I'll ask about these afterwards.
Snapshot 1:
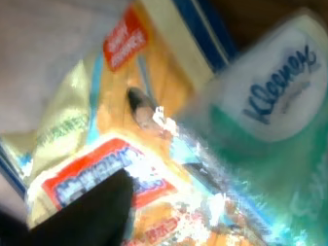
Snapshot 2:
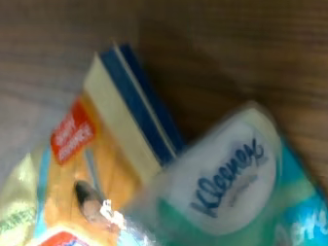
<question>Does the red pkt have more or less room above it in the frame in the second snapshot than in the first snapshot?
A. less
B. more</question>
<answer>B</answer>
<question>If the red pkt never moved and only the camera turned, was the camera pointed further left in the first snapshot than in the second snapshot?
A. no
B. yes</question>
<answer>B</answer>
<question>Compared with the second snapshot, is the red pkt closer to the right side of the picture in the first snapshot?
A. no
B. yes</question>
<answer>B</answer>
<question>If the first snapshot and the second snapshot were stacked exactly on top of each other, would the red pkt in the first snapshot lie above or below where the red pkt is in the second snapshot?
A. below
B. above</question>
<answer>B</answer>
